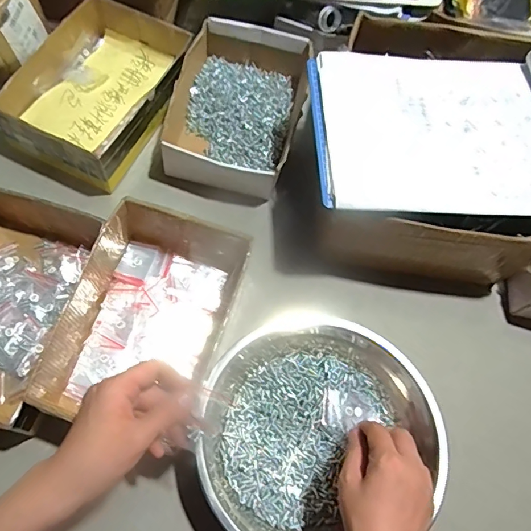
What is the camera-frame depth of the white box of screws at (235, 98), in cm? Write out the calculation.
Opposite edges: (259, 25), (210, 188)
Real size parallel to the image plane: about 24.8 cm
Apparent size = sqrt((259 - 210)^2 + (188 - 25)^2) = 170 px
Focal length: about 450 px
Depth = focal length * real size / apparent size = 450 * 24.8 / 170 = 65.6 cm
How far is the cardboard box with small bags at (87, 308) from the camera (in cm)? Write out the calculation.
Opposite edges: (165, 209), (68, 421)
Real size parallel to the image plane: about 26.9 cm
Apparent size = sqrt((165 - 68)^2 + (421 - 209)^2) = 233 px
Depth = focal length * real size / apparent size = 450 * 26.9 / 233 = 52.0 cm
